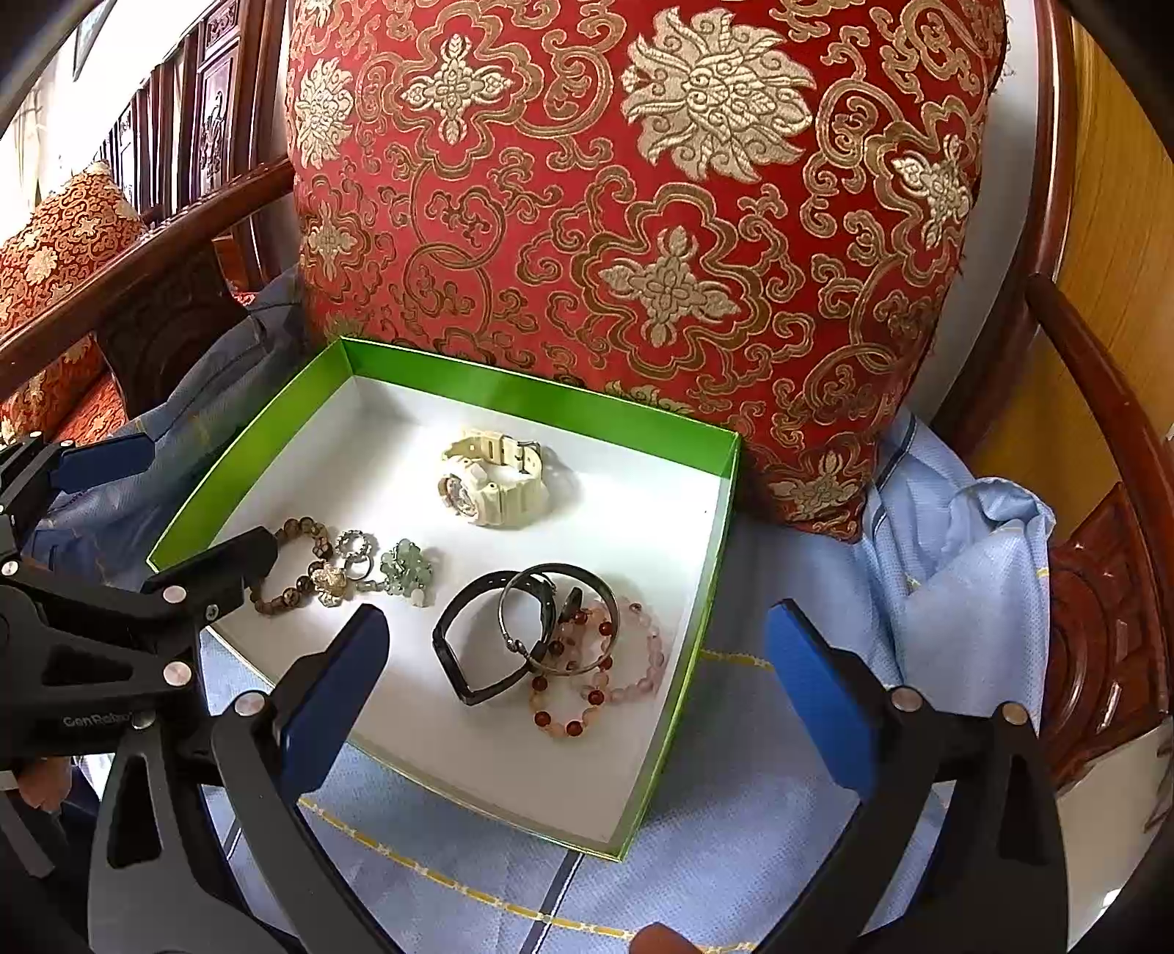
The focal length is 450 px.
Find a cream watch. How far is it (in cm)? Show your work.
Pixel: (467, 488)
Edges: (441, 473), (544, 485)
Span in the image = √((544 − 441)² + (485 − 473)²) = 104 px
Real span ≈ 6.0 cm
Depth = focal length × real span ÷ span in the image = 450 × 6.0 ÷ 104 = 26.0 cm
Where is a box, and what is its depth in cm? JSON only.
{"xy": [344, 448], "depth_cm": 30.2}
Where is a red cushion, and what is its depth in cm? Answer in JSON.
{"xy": [711, 210], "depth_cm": 15.1}
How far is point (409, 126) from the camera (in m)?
0.16
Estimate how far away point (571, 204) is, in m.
0.17
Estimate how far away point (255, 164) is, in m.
0.38
